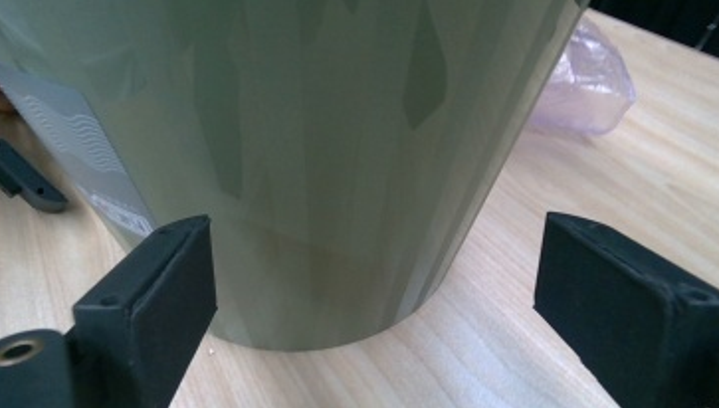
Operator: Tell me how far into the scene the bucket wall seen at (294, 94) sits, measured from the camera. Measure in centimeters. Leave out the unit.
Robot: 8.5
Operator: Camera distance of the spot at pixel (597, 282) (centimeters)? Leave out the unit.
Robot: 7.9
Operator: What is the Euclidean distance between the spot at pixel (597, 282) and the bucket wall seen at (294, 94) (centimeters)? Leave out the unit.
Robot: 6.7
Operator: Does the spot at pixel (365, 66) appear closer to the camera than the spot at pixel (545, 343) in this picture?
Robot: Yes.
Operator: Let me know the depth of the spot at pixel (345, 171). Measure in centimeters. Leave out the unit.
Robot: 10.2
